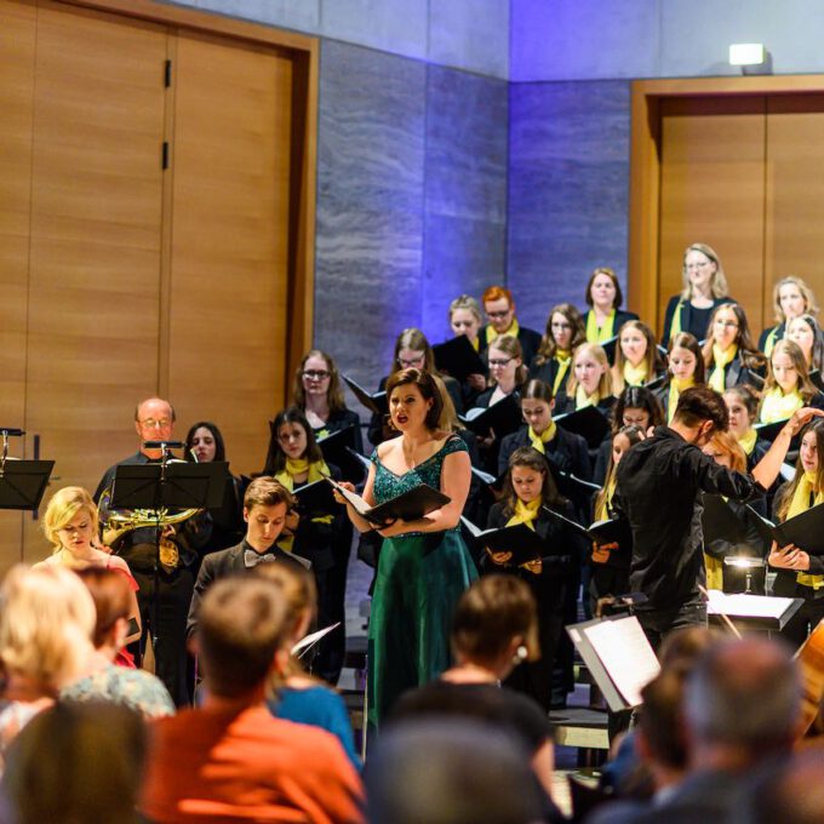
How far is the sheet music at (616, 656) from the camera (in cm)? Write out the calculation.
Edge pixels: (593, 622), (637, 705)
Actual size ≈ 25.7 cm
Size in pixels = √((637 - 593)² + (705 - 622)²) = 94 px
Focal length ≈ 2790 px
Distance from the camera = focal length × actual size / size in pixels = 2790 × 25.7 / 94 = 762.8 cm
